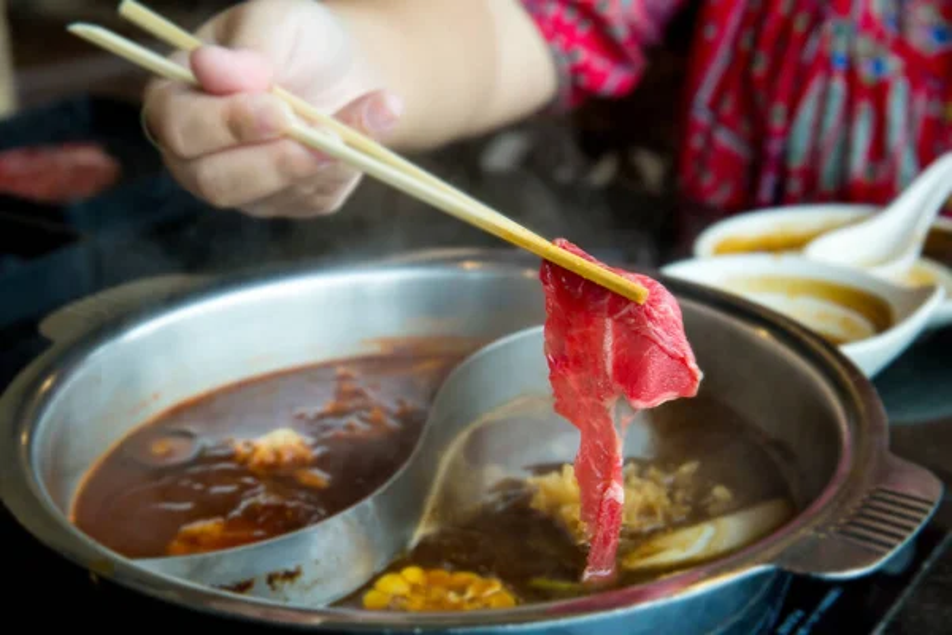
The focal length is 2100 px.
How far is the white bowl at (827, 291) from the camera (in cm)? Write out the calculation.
Edges: (663, 268), (929, 325)
Real span: about 10.8 cm
Span in pixels = sqrt((929 - 663)^2 + (325 - 268)^2) = 272 px
Distance = focal length * real span / span in pixels = 2100 * 10.8 / 272 = 83.4 cm
